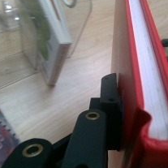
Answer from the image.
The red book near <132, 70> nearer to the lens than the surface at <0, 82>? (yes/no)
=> yes
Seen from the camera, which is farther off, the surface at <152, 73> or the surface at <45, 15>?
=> the surface at <45, 15>
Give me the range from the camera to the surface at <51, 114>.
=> 12.5 inches
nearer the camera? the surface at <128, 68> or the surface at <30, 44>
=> the surface at <128, 68>
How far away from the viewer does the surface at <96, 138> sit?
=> 2.5 inches
